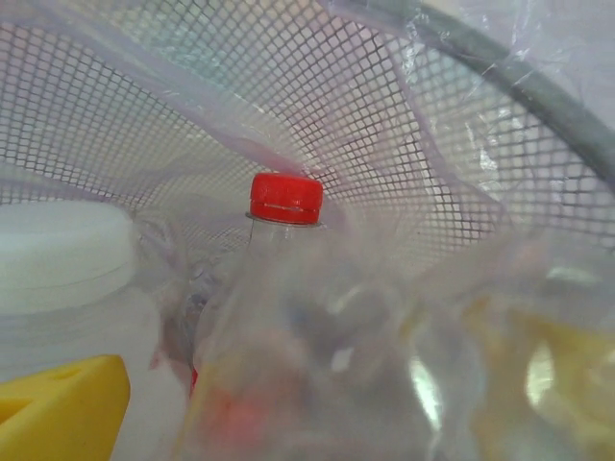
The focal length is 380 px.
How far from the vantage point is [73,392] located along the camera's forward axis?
73 mm

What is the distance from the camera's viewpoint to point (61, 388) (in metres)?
0.072

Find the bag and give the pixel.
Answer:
(452, 144)

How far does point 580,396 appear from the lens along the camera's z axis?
2.65 inches

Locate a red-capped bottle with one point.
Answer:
(285, 200)

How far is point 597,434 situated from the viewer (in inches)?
2.35

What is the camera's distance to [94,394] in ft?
0.262

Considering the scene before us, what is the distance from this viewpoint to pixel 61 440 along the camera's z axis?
0.228 ft
